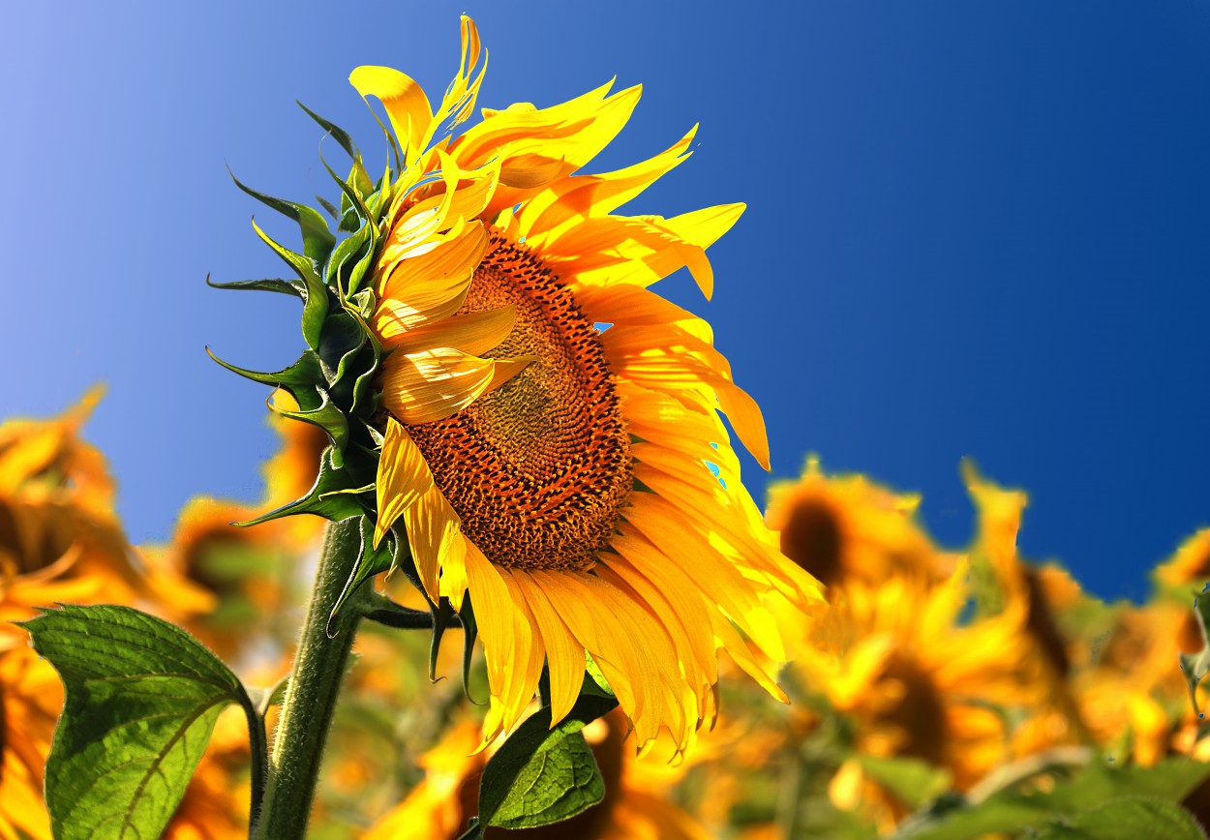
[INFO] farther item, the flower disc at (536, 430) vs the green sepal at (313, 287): flower disc
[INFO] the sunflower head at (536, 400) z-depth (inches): 26
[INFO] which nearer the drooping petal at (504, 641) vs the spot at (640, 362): drooping petal at (504, 641)
